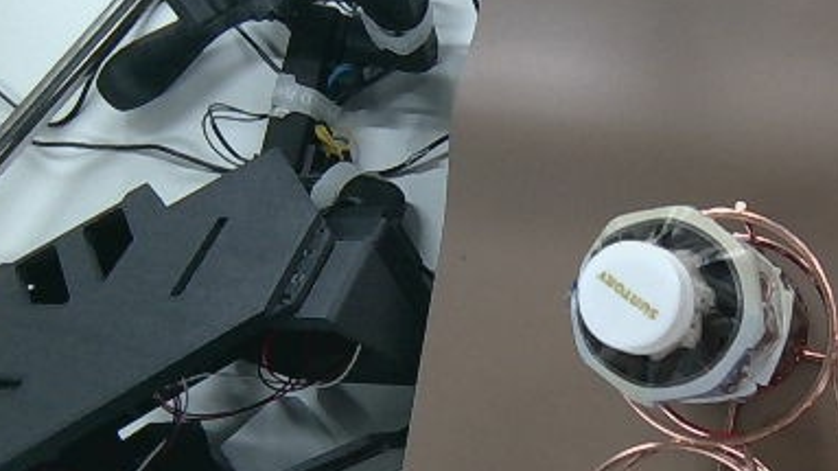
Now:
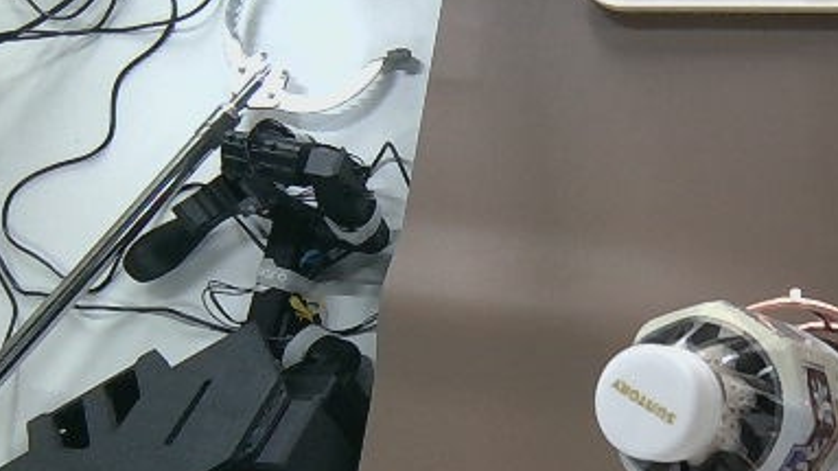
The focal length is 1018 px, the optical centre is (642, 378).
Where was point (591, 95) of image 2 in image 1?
out of view
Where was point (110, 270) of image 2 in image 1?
[79, 95]
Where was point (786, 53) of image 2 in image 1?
out of view
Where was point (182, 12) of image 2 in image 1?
out of view
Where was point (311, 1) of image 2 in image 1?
out of view
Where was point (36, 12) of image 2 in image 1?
out of view
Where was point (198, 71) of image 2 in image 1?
out of view
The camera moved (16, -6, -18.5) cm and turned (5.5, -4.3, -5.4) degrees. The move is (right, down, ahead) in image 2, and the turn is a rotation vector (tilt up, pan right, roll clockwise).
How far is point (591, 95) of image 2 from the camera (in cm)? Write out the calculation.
In image 1: out of view, so can't triangulate
Estimated depth ≈ 69.8 cm
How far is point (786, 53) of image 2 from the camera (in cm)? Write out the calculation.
In image 1: out of view, so can't triangulate
Estimated depth ≈ 66.7 cm
